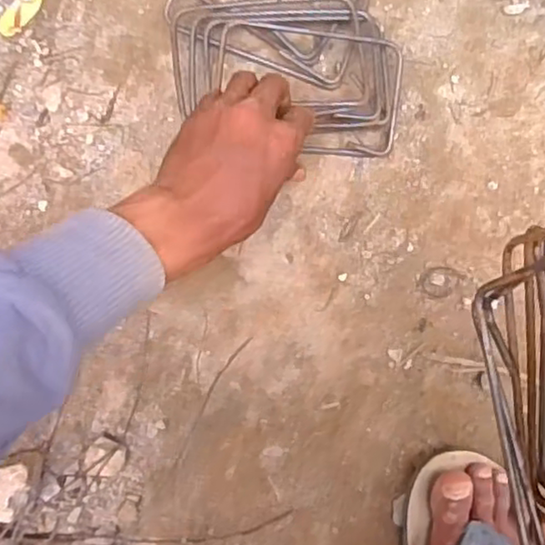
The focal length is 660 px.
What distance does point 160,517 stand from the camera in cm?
52.6

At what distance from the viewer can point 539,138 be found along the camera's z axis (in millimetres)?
538

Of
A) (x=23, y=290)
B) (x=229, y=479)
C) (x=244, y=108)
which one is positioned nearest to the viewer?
(x=23, y=290)

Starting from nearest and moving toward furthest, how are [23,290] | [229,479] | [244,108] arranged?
[23,290] → [244,108] → [229,479]

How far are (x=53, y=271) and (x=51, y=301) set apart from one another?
15 mm

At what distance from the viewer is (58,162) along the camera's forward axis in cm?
54.3

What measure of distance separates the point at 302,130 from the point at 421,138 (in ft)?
0.52

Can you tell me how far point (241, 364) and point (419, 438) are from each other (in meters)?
0.16

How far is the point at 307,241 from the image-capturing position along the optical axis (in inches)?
20.87

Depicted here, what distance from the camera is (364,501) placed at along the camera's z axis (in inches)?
20.69

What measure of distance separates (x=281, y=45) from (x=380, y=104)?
9.2 centimetres

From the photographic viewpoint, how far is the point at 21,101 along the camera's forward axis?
0.55 metres

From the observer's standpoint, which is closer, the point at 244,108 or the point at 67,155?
the point at 244,108

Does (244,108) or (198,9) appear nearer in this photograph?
(244,108)

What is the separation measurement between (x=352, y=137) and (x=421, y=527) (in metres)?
0.32

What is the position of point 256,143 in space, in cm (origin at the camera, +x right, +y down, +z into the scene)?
(-0.8, -7.9, 40.8)

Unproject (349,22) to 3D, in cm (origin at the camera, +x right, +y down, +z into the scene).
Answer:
(6.4, -20.4, 52.7)

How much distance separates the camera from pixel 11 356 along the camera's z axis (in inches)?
12.18

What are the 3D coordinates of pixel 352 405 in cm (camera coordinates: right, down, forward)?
(6.6, 10.7, 52.4)

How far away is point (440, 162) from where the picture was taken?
54.1cm

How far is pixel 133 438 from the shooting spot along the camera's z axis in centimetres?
52.5

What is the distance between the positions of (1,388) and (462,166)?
0.39 metres
